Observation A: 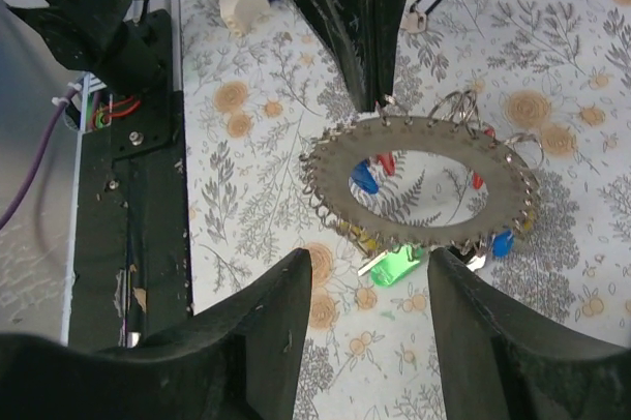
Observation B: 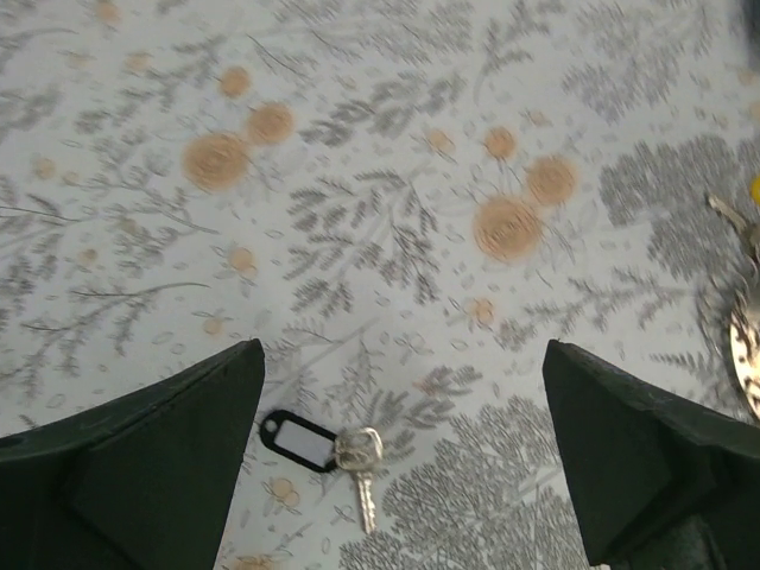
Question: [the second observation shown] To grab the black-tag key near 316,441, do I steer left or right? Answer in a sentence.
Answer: I'd say left.

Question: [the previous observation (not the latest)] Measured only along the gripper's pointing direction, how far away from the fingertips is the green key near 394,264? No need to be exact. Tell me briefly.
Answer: Roughly 4 inches.

